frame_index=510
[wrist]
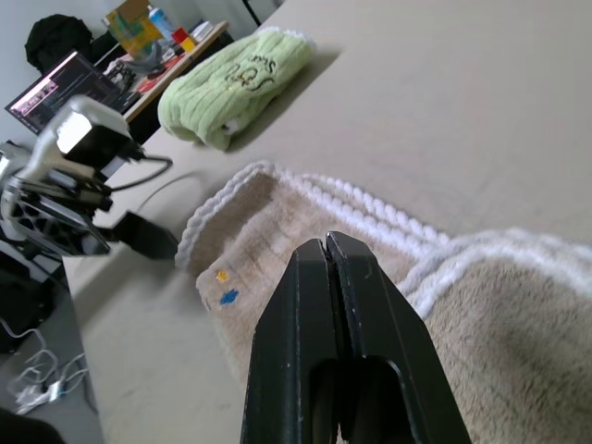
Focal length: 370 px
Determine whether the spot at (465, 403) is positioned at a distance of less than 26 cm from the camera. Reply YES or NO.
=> YES
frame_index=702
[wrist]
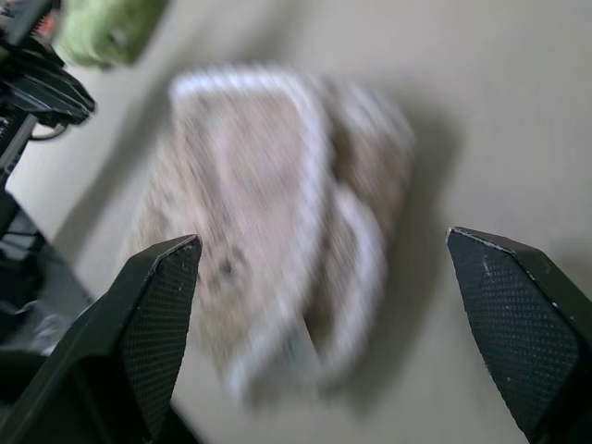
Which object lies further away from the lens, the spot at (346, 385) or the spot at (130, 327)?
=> The spot at (346, 385)
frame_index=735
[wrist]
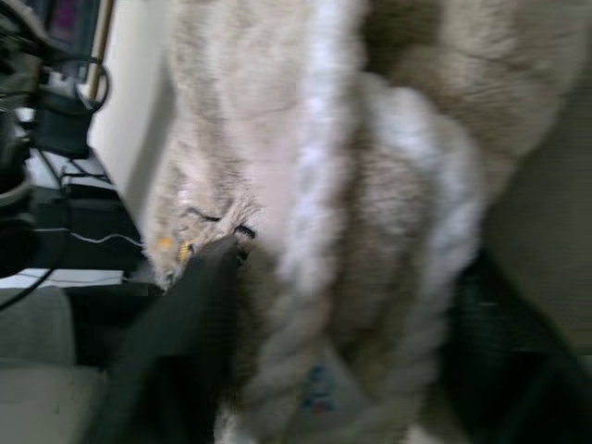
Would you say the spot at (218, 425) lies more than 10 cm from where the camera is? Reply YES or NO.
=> NO
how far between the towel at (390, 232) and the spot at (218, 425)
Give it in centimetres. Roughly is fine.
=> 5 cm
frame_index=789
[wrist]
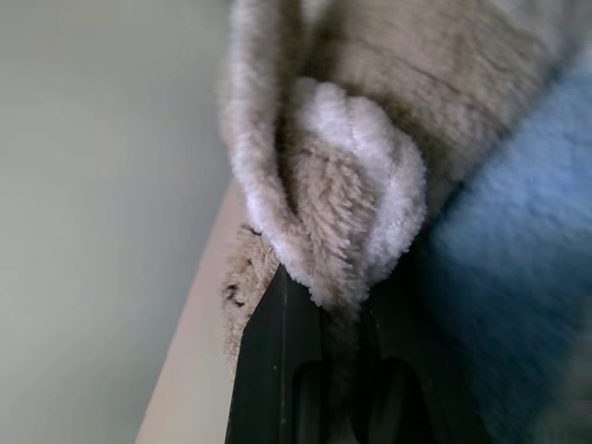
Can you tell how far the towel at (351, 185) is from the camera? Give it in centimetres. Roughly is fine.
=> 6 cm
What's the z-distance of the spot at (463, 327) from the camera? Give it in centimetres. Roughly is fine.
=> 7 cm
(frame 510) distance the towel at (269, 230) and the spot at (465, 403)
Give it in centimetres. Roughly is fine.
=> 15 cm
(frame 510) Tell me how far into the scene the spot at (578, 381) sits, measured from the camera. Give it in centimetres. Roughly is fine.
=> 10 cm
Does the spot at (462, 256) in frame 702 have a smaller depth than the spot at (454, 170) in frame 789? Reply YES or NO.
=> NO
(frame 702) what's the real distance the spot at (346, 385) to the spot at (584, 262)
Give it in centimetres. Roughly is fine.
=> 9 cm
